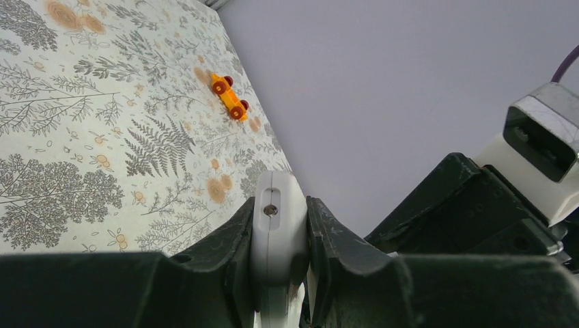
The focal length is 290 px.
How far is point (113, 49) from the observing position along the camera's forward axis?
0.43 meters

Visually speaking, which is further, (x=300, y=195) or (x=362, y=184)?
(x=362, y=184)

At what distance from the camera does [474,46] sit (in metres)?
0.68

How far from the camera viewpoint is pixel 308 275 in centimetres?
13.0

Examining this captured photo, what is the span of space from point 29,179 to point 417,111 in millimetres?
752

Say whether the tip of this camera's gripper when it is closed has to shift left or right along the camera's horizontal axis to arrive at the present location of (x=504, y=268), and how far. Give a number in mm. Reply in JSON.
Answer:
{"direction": "right", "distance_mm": 27}

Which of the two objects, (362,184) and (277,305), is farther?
(362,184)

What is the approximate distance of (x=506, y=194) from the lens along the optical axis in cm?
17.6

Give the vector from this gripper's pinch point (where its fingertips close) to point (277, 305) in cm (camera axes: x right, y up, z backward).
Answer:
(-0.3, -3.1, 4.5)

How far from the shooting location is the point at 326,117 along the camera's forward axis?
81.8cm

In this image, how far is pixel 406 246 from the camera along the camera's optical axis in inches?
8.66

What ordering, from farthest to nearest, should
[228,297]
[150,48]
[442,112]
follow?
[442,112] > [150,48] > [228,297]

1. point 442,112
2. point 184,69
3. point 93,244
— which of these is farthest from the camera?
point 442,112

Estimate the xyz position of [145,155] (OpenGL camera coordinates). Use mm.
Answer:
(-198, 16, -399)

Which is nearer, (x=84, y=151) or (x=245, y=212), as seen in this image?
(x=245, y=212)

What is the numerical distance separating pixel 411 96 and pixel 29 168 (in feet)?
2.44

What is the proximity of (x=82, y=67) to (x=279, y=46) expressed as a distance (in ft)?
1.82

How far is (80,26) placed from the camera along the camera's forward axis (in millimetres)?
391

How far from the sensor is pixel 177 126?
19.04 inches

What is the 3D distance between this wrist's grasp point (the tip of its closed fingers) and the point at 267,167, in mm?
569

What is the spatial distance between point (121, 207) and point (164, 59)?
1.015 feet

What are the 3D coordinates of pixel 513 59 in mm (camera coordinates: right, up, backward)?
(507, 244, -660)

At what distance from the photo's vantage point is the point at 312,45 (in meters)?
0.80

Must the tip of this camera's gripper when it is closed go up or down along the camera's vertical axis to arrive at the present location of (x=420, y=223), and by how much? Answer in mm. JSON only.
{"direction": "down", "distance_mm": 21}

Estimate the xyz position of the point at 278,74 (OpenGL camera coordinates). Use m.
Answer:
(-0.036, 0.266, -0.841)

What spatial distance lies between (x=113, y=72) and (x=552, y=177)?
1.597 feet

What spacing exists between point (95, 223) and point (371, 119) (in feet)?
2.17
